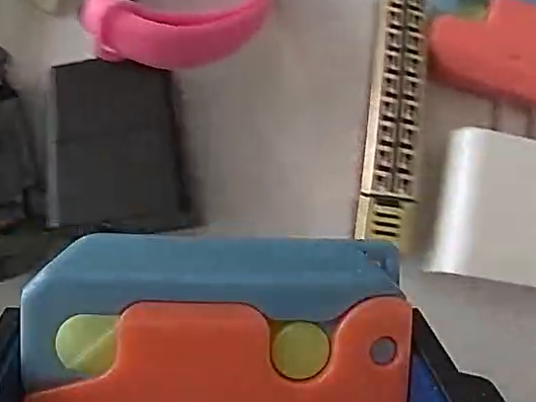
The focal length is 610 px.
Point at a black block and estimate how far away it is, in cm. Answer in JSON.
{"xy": [115, 145], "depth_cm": 16.9}
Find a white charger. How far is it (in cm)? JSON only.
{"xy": [500, 209], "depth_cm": 15.4}
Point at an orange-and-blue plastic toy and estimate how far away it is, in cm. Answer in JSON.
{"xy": [214, 354], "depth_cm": 9.6}
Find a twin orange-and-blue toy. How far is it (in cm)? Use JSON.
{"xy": [529, 56], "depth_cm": 16.8}
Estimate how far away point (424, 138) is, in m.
0.183
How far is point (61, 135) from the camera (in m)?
0.172
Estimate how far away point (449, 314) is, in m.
0.176
